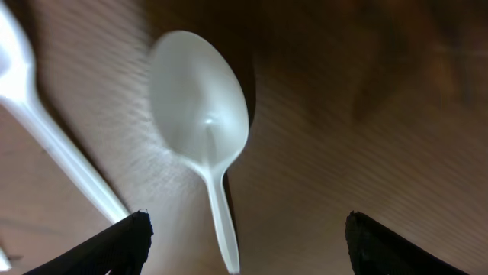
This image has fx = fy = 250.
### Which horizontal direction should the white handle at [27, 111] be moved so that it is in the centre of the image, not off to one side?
right

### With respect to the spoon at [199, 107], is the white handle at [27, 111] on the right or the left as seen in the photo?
left

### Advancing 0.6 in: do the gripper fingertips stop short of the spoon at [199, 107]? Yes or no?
Yes

